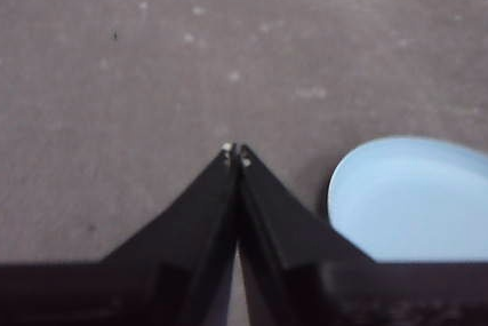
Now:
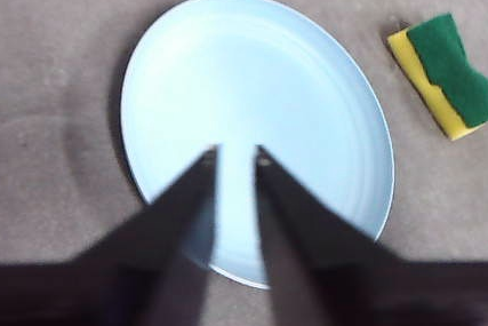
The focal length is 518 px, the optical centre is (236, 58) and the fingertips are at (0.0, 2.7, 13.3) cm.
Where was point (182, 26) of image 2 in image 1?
[376, 164]
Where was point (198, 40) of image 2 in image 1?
[392, 177]
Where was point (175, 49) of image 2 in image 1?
[371, 180]
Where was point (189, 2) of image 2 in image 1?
[380, 141]
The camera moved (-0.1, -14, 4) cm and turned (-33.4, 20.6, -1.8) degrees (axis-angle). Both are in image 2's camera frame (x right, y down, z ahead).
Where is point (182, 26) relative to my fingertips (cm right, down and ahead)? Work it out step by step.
Match in image 1: (376, 164)
Lens distortion: small
With the camera's turn undone = (376, 164) rotated by (33.4, -20.6, 1.8) degrees = (185, -150)
Shift in y = -150 - 26 = -176 px
Pixels from centre = -150 - 58 = -208 px
Depth = (focal length * move down - pixels from centre * move ahead) / shift = (518 * (-14) - (-208) * 4) / (-176) = (-7252 - (-832)) / (-176) = -6420 / (-176) = 36.5 cm
Right of the camera = (x - centre x) * depth / focal length = (182 - 236) * 36.5 / 518 = -3.8 cm
Down from the camera = (y - centre y) * depth / focal length = (26 - 58) * 36.5 / 518 = -2.3 cm
Offset = (right, down, depth) - fingertips = (-3.8, -2.3, 36.5) - (0.0, 2.7, 13.3) = (-3.8, -5.0, 23.2) cm
Between the fingers? no
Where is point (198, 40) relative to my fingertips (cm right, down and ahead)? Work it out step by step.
Match in image 1: (392, 177)
Lens distortion: small
With the camera's turn undone = (392, 177) rotated by (33.4, -20.6, 1.8) degrees = (199, -135)
Shift in y = -135 - 40 = -175 px
Pixels from centre = -135 - 58 = -193 px
Depth = (focal length * move down - pixels from centre * move ahead) / shift = (518 * (-14) - (-193) * 4) / (-175) = (-7252 - (-772)) / (-175) = -6480 / (-175) = 37.0 cm
Right of the camera = (x - centre x) * depth / focal length = (198 - 236) * 37.0 / 518 = -2.7 cm
Down from the camera = (y - centre y) * depth / focal length = (40 - 58) * 37.0 / 518 = -1.3 cm
Offset = (right, down, depth) - fingertips = (-2.7, -1.3, 37.0) - (0.0, 2.7, 13.3) = (-2.7, -4.0, 23.7) cm
Between the fingers? no
